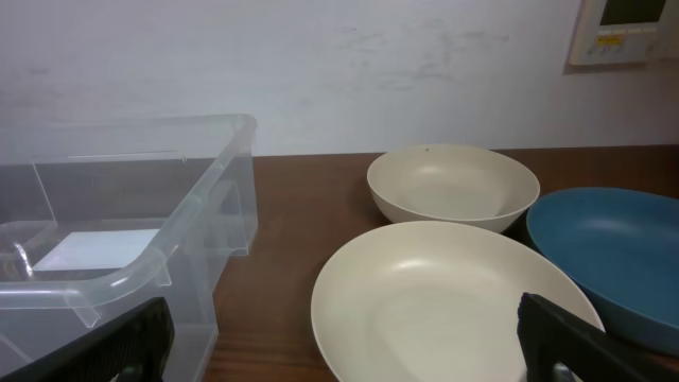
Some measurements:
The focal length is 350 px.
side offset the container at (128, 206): Left: 274mm
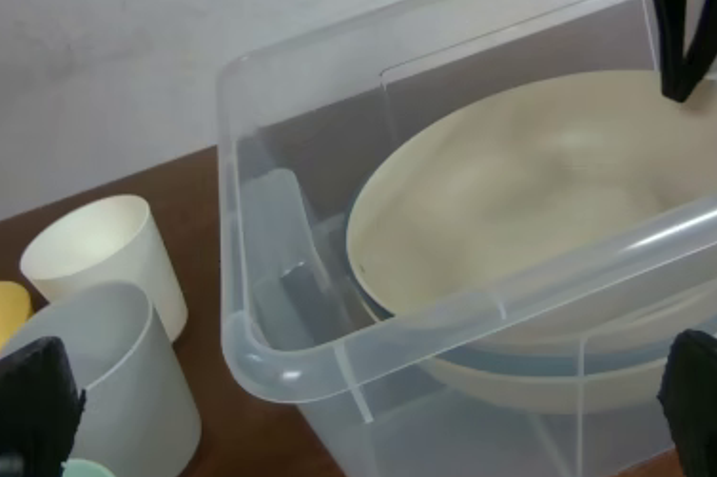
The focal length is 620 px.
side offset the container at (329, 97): Left: 31mm
